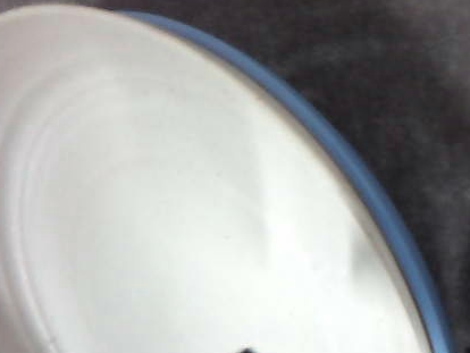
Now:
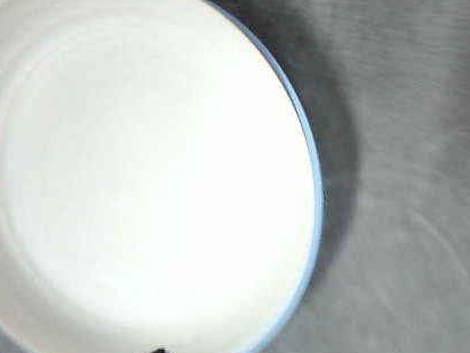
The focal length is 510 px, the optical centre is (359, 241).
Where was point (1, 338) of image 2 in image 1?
out of view
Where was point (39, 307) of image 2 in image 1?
out of view
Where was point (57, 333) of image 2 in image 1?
out of view
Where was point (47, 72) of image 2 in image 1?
out of view
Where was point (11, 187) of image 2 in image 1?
out of view
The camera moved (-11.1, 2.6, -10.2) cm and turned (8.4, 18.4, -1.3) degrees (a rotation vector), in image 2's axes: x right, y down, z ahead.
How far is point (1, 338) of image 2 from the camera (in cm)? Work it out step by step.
In image 1: out of view, so can't triangulate
Depth by eye ≈ 33.0 cm
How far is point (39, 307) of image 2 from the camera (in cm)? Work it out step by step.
In image 1: out of view, so can't triangulate
Depth by eye ≈ 28.9 cm
